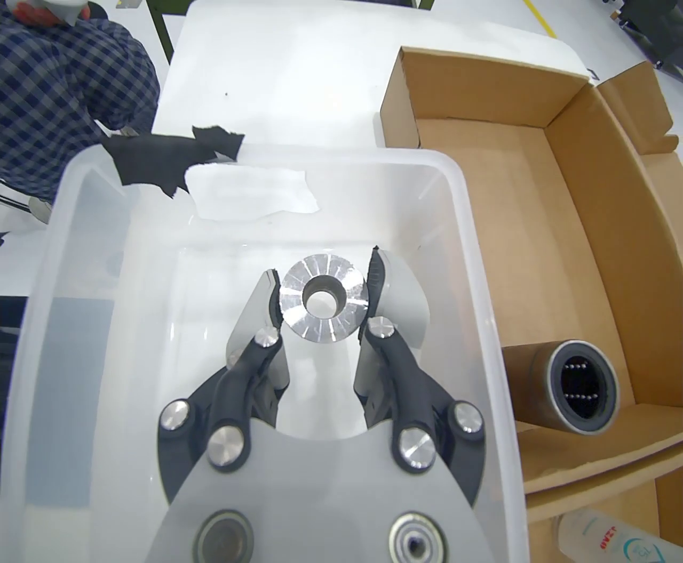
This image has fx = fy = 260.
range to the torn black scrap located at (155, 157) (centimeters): 12.3
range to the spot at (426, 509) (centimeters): 4.7
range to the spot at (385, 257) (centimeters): 11.5
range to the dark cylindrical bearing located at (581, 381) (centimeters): 14.0
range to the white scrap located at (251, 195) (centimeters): 15.3
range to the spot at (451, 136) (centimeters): 26.5
